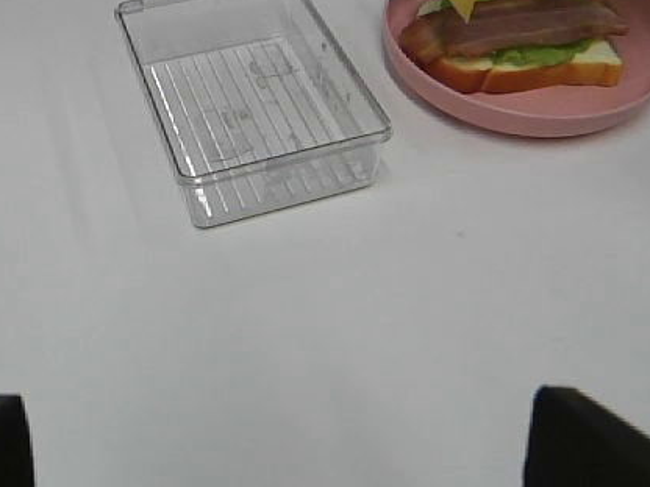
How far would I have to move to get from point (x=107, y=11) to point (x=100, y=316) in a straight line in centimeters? Close to 29.9 centimetres.
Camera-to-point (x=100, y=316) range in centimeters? Looks like 42.5 centimetres.
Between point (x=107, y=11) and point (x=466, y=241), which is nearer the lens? point (x=466, y=241)
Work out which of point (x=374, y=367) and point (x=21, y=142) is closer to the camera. Point (x=374, y=367), by the look of it.
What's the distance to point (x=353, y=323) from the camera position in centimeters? 43.0 centimetres or so.
